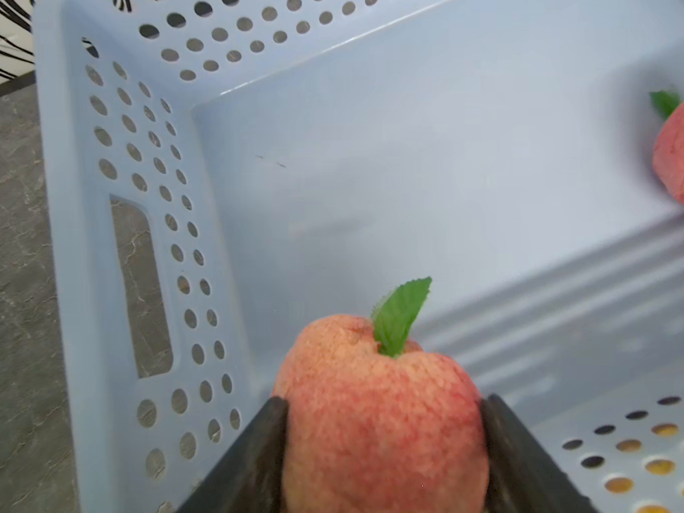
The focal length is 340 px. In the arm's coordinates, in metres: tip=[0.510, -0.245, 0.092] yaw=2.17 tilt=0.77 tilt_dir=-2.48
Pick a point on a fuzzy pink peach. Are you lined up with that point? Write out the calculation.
Fuzzy pink peach: pixel (386, 453)
Going straight down, the gripper lands at: (382, 410)
Offset right in the picture ≈ 0.003 m
Offset up in the picture ≈ -0.004 m
Picture right, in the arm's axes = (cos(yaw), sin(yaw)) = (cos(2.17), sin(2.17)) = (-0.564, 0.826)
Picture up, in the arm's axes = (-sin(yaw), cos(yaw)) = (-0.826, -0.564)
Move = offset right * picture right + offset up * picture up = 0.003 * (-0.564, 0.826) + (-0.004) * (-0.826, -0.564) = (0.002, 0.005) m
Target = tip + move = (0.510, -0.245) + (0.002, 0.005) = (0.512, -0.240) m
Length of the move = sqrt(0.002^2 + 0.005^2) = 0.005 m
Lined up (within 0.02 m)? 0.005 < 0.02, so yes
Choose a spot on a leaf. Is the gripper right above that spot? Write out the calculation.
Leaf: pixel (396, 309)
Going straight down, the gripper lands at: (382, 410)
Offset right in the picture ≈ 0.004 m
Offset up in the picture ≈ 0.026 m
Picture right, in the arm's axes = (cos(yaw), sin(yaw)) = (cos(2.17), sin(2.17)) = (-0.564, 0.826)
Picture up, in the arm's axes = (-sin(yaw), cos(yaw)) = (-0.826, -0.564)
Move = offset right * picture right + offset up * picture up = 0.004 * (-0.564, 0.826) + 0.026 * (-0.826, -0.564) = (-0.024, -0.011) m
Target = tip + move = (0.510, -0.245) + (-0.024, -0.011) = (0.486, -0.256) m
Length of the move = sqrt((-0.024)^2 + (-0.011)^2) = 0.026 m
Lined up (within 0.02 m)? 0.026 >= 0.02, so no
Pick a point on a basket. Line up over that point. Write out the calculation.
Basket: pixel (350, 102)
Going straight down, the gripper lands at: (382, 410)
Offset right in the picture ≈ -0.024 m
Offset up in the picture ≈ 0.146 m
Picture right, in the arm's axes = (cos(yaw), sin(yaw)) = (cos(2.17), sin(2.17)) = (-0.564, 0.826)
Picture up, in the arm's axes = (-sin(yaw), cos(yaw)) = (-0.826, -0.564)
Move = offset right * picture right + offset up * picture up = -0.024 * (-0.564, 0.826) + 0.146 * (-0.826, -0.564) = (-0.107, -0.102) m
Target = tip + move = (0.510, -0.245) + (-0.107, -0.102) = (0.403, -0.347) m
Length of the move = sqrt((-0.107)^2 + (-0.102)^2) = 0.148 m
Lined up before the move (within 0.02 m)? 0.148 >= 0.02, so no
